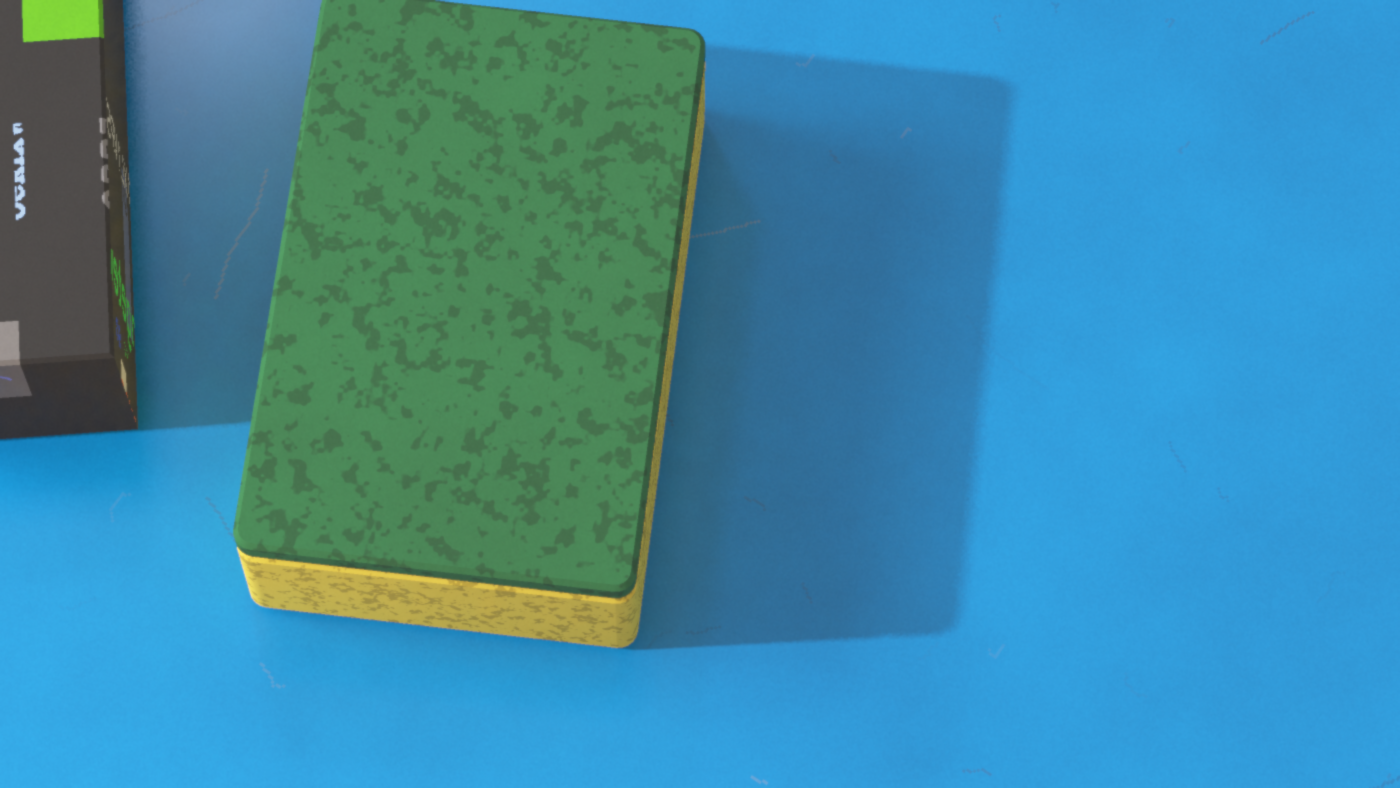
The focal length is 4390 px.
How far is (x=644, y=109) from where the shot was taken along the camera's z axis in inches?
32.73

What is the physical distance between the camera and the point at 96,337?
2.663ft

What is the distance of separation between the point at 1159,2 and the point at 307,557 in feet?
0.696

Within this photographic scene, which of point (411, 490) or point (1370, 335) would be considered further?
point (1370, 335)

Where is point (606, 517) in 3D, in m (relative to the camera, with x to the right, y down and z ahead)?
(-0.017, 0.023, 0.802)

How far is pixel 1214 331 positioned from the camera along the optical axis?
85.5 centimetres

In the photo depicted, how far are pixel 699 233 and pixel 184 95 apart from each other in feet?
0.350

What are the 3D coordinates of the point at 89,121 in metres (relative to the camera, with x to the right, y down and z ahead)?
(-0.115, -0.051, 0.827)

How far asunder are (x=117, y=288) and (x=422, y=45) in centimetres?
7.4

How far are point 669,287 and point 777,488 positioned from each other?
0.050m

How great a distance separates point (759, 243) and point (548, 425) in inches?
2.96

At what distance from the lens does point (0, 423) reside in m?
0.838

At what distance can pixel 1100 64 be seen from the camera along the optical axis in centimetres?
87.6

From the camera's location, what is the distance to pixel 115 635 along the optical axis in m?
0.832

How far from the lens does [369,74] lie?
83.4 centimetres

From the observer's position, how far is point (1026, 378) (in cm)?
85.2

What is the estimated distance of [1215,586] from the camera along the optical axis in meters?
0.837

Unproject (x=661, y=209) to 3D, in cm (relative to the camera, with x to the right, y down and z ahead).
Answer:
(-0.7, -3.5, 82.4)

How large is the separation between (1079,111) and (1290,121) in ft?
0.138
